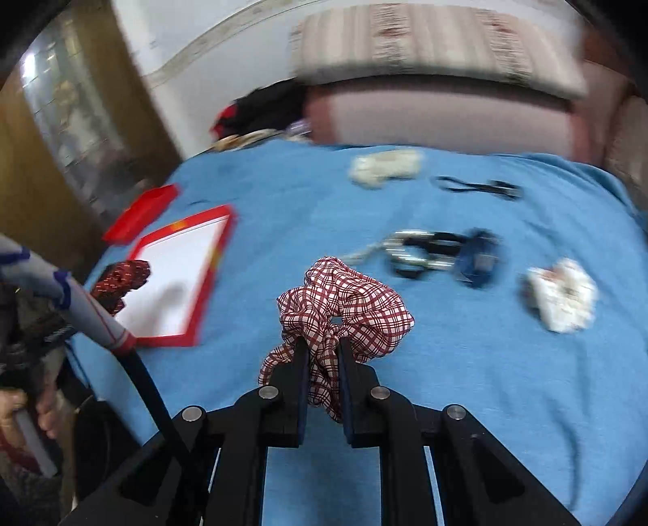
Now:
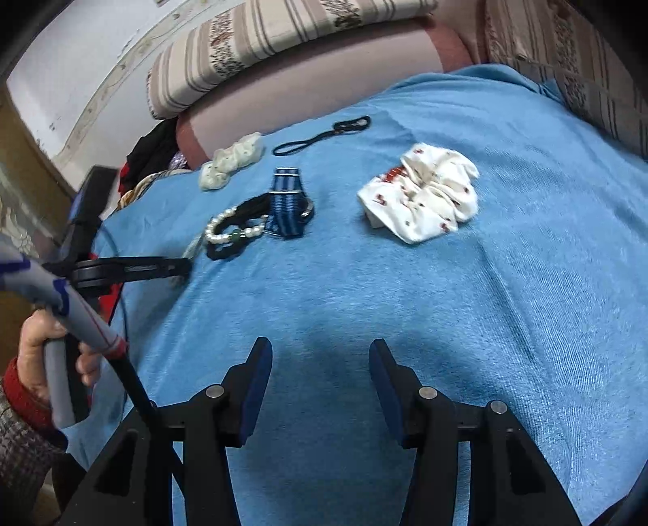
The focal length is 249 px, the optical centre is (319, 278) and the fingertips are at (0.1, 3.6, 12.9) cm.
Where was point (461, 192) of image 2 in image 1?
[586, 311]
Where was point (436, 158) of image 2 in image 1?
[577, 278]
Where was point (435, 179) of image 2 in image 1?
[574, 294]
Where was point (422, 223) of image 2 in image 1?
[562, 321]
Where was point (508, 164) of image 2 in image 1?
[605, 291]
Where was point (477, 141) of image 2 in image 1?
[590, 257]
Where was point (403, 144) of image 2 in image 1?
[545, 236]
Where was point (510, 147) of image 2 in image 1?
[607, 271]
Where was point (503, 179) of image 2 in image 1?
[602, 302]
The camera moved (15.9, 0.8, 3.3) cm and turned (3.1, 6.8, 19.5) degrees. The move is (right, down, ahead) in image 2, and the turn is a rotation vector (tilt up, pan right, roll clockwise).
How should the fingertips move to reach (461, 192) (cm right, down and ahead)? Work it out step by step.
In image 1: (586, 311)
Lens distortion: too large to triangulate
Depth ≈ 13.7 cm
Right of the camera ≈ 9.3 cm
Down from the camera ≈ -5.6 cm
Offset = (right, down, depth) - fingertips = (9.3, -5.6, 13.7) - (0.1, 3.6, 12.9) = (9.2, -9.2, 0.8) cm
Between the fingers? no
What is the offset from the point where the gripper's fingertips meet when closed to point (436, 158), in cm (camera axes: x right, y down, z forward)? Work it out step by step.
In image 1: (577, 278)
Lens distortion: too large to triangulate
Depth ≈ 15.3 cm
Right of the camera ≈ 8.6 cm
Down from the camera ≈ -8.8 cm
Offset = (right, down, depth) - fingertips = (8.6, -8.8, 15.3) - (0.1, 3.6, 12.9) = (8.5, -12.4, 2.4) cm
Between the fingers? no
